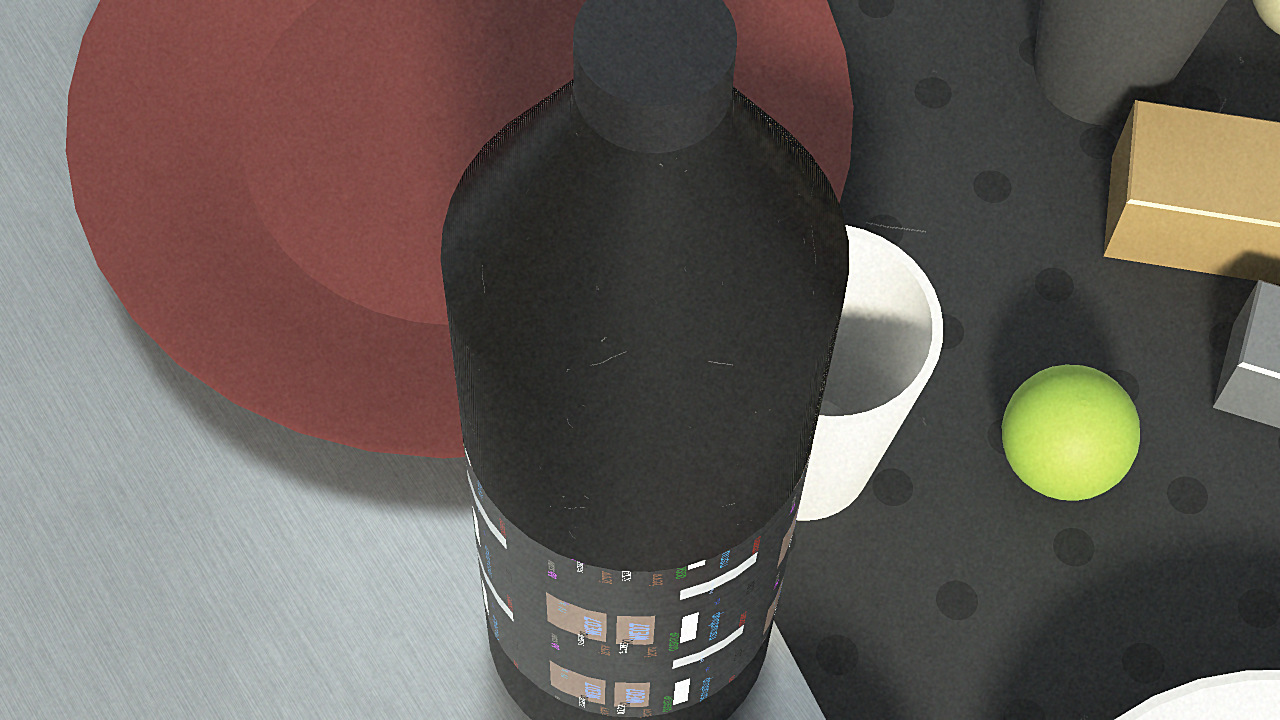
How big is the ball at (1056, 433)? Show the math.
Physical span ~ 4.2 cm
Opposite edges: (1002, 433), (1139, 433)
Span in the image = 1139 - 1002 = 137 px
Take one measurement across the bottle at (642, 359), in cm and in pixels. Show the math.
Physical span ~ 8.2 cm
Opposite edges: (453, 359), (830, 359)
Span in the image = 830 - 453 = 377 px
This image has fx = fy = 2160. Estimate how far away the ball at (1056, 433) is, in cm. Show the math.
Distance = focal length * physical span / span in the image = 2160 * 4.2 / 137 = 66.2 cm
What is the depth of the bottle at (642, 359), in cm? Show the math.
Distance = focal length * physical span / span in the image = 2160 * 8.2 / 377 = 47.0 cm
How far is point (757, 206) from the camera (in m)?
0.426
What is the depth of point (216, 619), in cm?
67.0
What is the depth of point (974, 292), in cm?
72.7
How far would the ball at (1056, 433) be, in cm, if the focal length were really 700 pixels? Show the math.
Distance = focal length * physical span / span in the image = 700 * 4.2 / 137 = 21.5 cm
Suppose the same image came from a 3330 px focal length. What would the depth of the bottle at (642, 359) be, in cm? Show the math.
Distance = focal length * physical span / span in the image = 3330 * 8.2 / 377 = 72.4 cm
